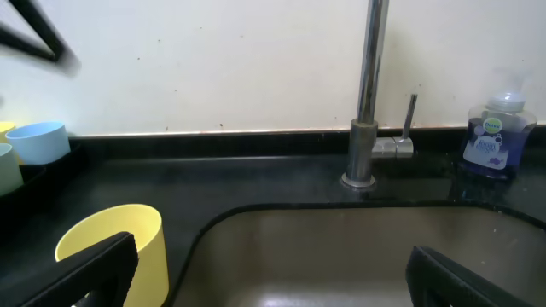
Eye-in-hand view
- If someone pokes the right side of the yellow cup located at 133,217 from the camera's perspective, does it slide closer or farther with respect to the faucet located at 368,147?
= farther
- If the yellow cup located at 133,217 and the soap bottle located at 501,124 were slid sideways until both sat on one line of sight from the camera, which would block the view of the other, the yellow cup located at 133,217 or the soap bottle located at 501,124?
= the yellow cup
- Using column numbers that increase to the right, is the column of the faucet located at 368,147 the bigger number compared with the blue cup located at 38,140?
= yes
- In Hebrew reading order, which of the soap bottle located at 501,124 or the yellow cup located at 133,217 would be read last?
= the yellow cup
- If a card slides sideways across the lens and the soap bottle located at 501,124 is still visible after the blue cup located at 38,140 is hidden, which side did the card come from, right or left?
= left
